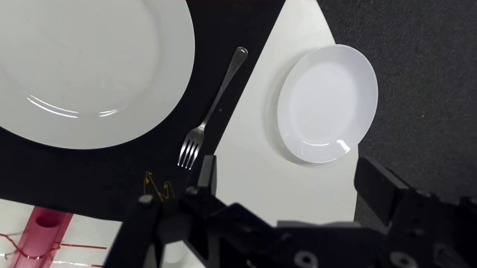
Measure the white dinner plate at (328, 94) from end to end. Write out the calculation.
Physical span ~ 19.1 cm
Edge pixels: (304, 160), (350, 46)
Apparent span = sqrt((350 - 304)**2 + (160 - 46)**2) = 123 px
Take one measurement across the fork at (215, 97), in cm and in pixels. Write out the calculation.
Physical span ~ 18.4 cm
Edge pixels: (181, 166), (241, 46)
Apparent span = sqrt((241 - 181)**2 + (166 - 46)**2) = 134 px
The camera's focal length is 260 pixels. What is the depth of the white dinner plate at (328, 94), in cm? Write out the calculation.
Distance = focal length * physical span / apparent span = 260 * 19.1 / 123 = 40.4 cm
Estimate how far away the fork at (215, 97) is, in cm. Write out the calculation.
Distance = focal length * physical span / apparent span = 260 * 18.4 / 134 = 35.7 cm
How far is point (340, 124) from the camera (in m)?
0.439
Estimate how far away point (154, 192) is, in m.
0.358
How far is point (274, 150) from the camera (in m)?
0.409
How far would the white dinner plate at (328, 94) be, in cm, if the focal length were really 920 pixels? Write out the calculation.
Distance = focal length * physical span / apparent span = 920 * 19.1 / 123 = 142.9 cm
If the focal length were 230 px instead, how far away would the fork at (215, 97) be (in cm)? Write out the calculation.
Distance = focal length * physical span / apparent span = 230 * 18.4 / 134 = 31.6 cm
